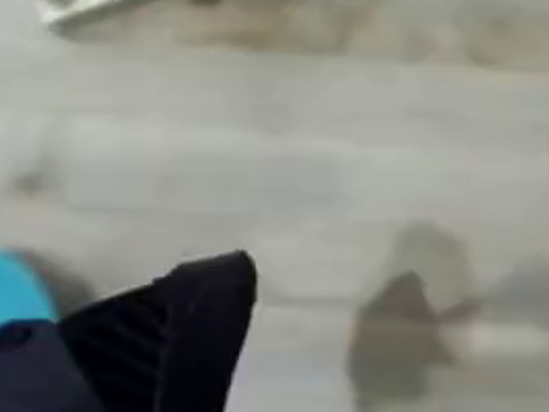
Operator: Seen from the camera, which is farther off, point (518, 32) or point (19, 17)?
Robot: Point (19, 17)
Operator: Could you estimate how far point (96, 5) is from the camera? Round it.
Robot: Approximately 43 cm
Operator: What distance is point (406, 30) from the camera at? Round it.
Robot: Approximately 40 cm
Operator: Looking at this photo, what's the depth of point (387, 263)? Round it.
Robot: Approximately 39 cm
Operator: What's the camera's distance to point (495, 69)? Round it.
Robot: Approximately 39 cm
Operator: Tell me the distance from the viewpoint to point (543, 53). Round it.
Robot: Approximately 38 cm
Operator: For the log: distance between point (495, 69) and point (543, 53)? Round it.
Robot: Approximately 3 cm
